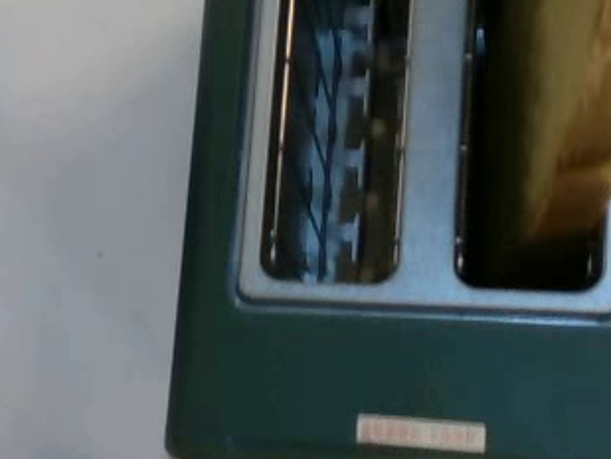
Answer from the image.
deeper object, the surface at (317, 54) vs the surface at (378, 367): the surface at (317, 54)
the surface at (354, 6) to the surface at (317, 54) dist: 0.05m
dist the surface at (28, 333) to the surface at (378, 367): 0.22m
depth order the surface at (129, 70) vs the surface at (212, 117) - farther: the surface at (129, 70)
